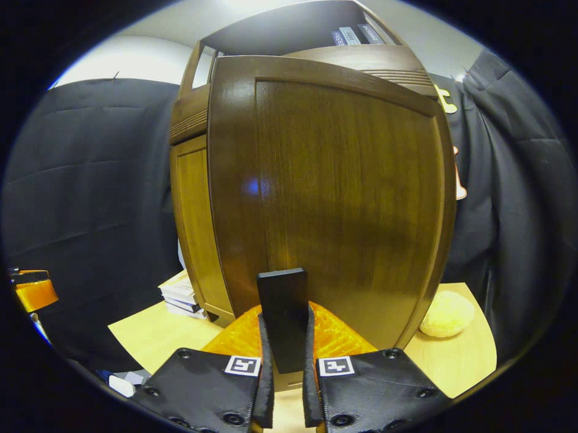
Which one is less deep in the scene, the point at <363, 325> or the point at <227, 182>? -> the point at <227, 182>
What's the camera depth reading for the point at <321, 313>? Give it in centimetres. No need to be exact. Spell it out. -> twelve centimetres
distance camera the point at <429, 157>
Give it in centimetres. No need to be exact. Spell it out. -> twelve centimetres
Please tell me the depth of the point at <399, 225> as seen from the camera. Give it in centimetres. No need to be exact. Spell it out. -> thirteen centimetres
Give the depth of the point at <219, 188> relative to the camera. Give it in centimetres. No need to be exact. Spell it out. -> thirteen centimetres
